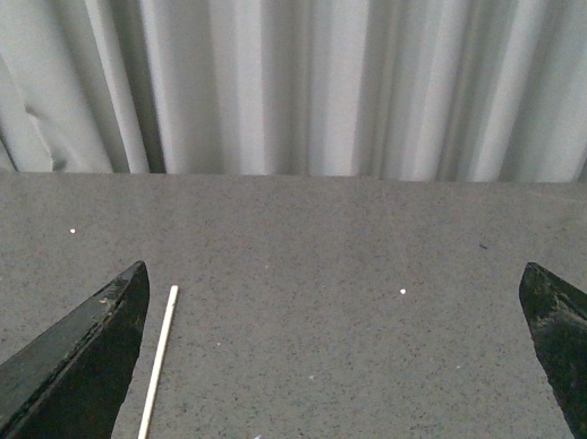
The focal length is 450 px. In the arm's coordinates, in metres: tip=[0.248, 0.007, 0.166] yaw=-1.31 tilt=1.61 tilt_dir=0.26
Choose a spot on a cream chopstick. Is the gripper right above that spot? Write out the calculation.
Cream chopstick: at (158, 360)
Spot straight below the gripper: below the image
Offset right in the image ≈ -0.130 m
Offset up in the image ≈ 0.201 m
Image right, in the arm's axes = (cos(yaw), sin(yaw)) = (cos(-1.31), sin(-1.31)) = (0.258, -0.966)
Image up, in the arm's axes = (-sin(yaw), cos(yaw)) = (0.966, 0.258)
Move = offset right × image right + offset up × image up = -0.130 × (0.258, -0.966) + 0.201 × (0.966, 0.258) = (0.161, 0.177) m
Goal = tip + move = (0.248, 0.007) + (0.161, 0.177) = (0.409, 0.184) m
Length of the move = √(0.161² + 0.177²) = 0.239 m
Lined up (within 0.02 m)? 0.239 ≥ 0.02, so no
